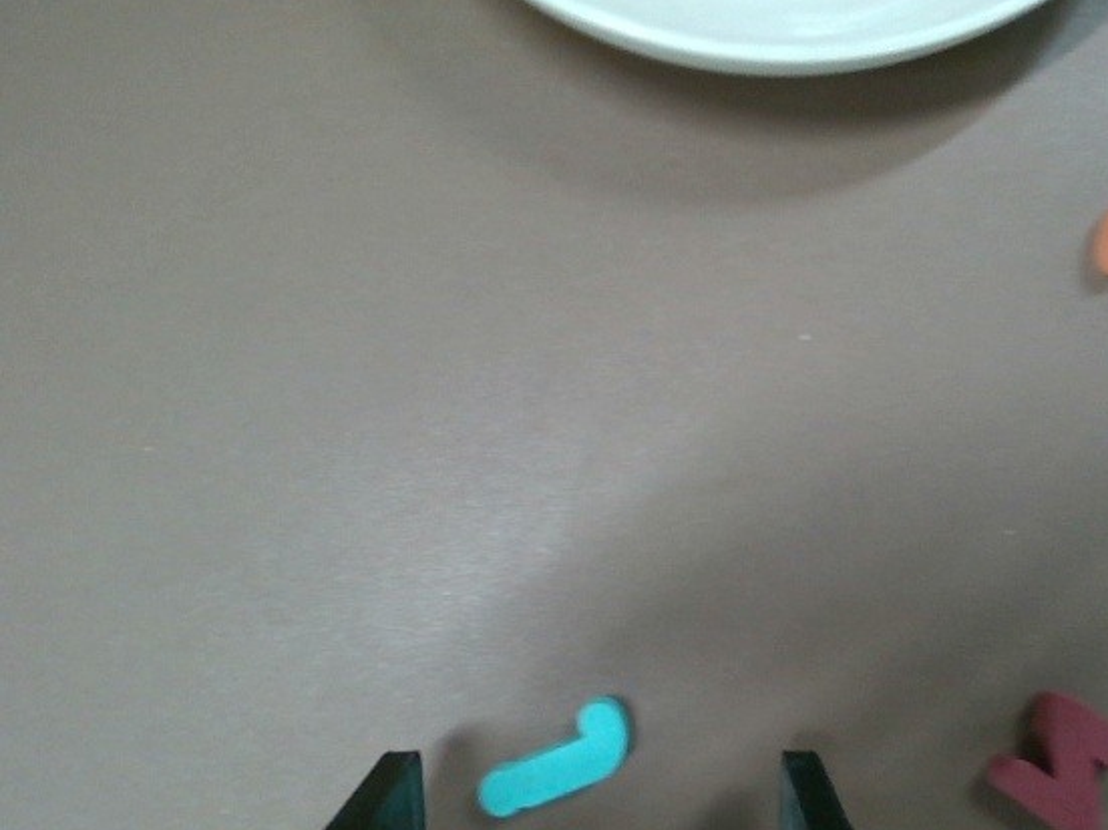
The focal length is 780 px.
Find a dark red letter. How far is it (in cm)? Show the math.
Position in the image: (1062, 762)
Edge pixels: (1034, 814), (1101, 714)
Size in the image = √((1101 − 1034)² + (814 − 714)²) = 120 px
Physical size ≈ 2.5 cm
Distance = focal length × physical size ÷ size in the image = 780 × 2.5 ÷ 120 = 16.2 cm
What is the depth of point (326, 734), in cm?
17.0
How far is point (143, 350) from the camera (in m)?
0.179
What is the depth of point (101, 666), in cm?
17.2
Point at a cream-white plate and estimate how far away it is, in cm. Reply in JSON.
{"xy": [785, 27], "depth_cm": 17.5}
